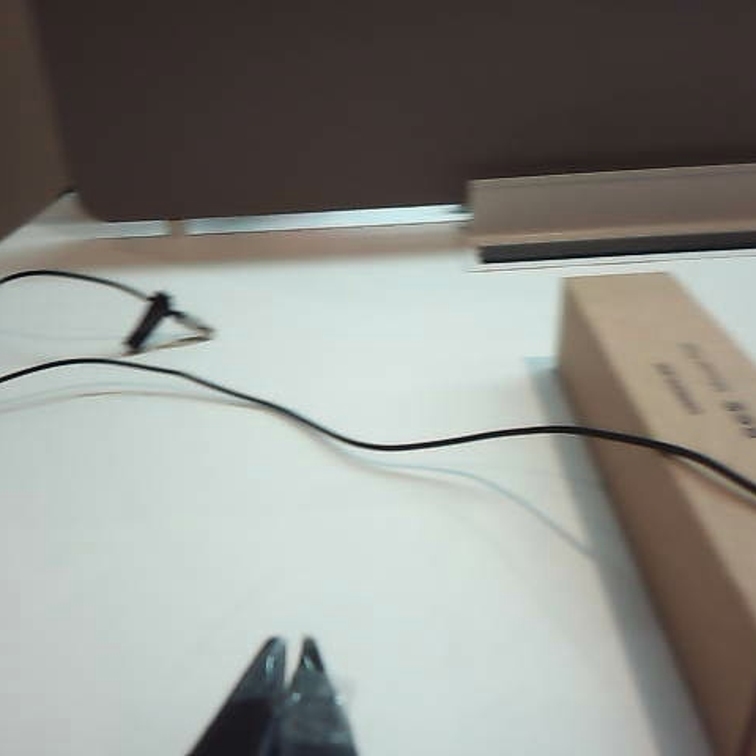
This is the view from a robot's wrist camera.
* **fingertip-to-long brown cardboard box @ (x=748, y=581) lateral offset:** 13 cm to the right.
* **range to the long brown cardboard box @ (x=748, y=581):** 22 cm.
